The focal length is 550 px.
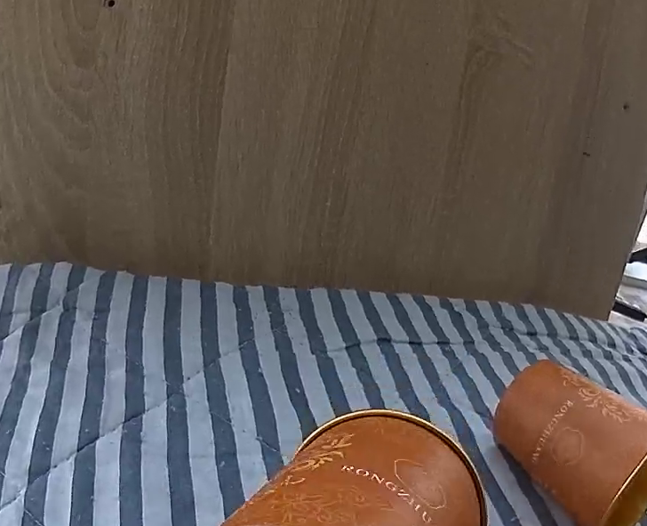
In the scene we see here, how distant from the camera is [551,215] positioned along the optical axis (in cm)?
44.4

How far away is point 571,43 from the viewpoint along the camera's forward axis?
396 mm

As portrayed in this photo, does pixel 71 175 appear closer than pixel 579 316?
Yes

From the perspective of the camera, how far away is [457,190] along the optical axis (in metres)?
0.420

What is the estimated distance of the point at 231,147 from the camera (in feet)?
1.237

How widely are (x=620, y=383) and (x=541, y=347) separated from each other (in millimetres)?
70

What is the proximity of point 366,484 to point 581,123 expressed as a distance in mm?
411

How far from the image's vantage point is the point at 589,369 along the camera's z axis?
37.0cm

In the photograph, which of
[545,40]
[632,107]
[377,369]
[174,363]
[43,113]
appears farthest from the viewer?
[632,107]

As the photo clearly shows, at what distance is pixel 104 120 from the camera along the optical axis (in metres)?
0.352

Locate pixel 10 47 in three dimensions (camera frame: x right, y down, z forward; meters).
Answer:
(-0.211, -0.165, 0.320)

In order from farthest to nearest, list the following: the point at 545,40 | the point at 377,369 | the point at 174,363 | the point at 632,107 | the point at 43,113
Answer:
the point at 632,107
the point at 545,40
the point at 43,113
the point at 377,369
the point at 174,363

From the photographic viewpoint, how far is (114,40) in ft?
1.101

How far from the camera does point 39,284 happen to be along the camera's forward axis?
316 mm

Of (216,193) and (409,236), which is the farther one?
(409,236)

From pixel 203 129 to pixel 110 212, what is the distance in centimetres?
8.8

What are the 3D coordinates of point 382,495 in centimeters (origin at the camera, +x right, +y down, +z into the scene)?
(1.3, 4.9, 10.9)

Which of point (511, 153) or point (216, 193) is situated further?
point (511, 153)

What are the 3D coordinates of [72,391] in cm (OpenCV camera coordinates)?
(-12.7, 6.0, 25.1)

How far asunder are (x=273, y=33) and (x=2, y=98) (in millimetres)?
192

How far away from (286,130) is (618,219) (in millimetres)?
308

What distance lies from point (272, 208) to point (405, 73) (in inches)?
5.49

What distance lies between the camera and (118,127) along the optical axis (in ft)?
1.167
